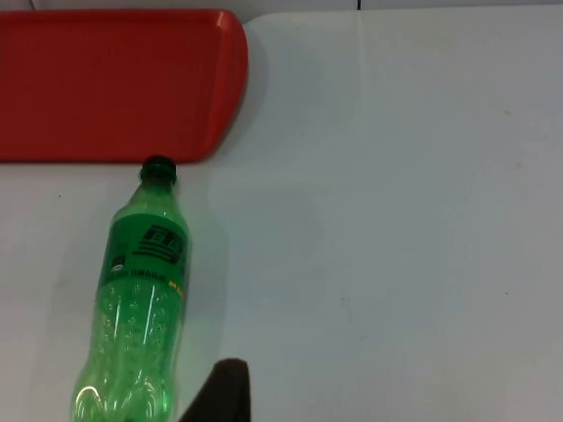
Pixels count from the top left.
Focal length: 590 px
* **depth at the point at <154, 337>:** 397 millimeters
* **the tray at <102, 83> range from camera:** 655 millimeters
* **the point at <154, 337> ↔ the tray at <102, 83> distance:** 358 millimeters
* **sensor-to-point at <45, 93> distance:** 644 millimeters
* **the point at <179, 303> z distance from camera:** 430 millimeters
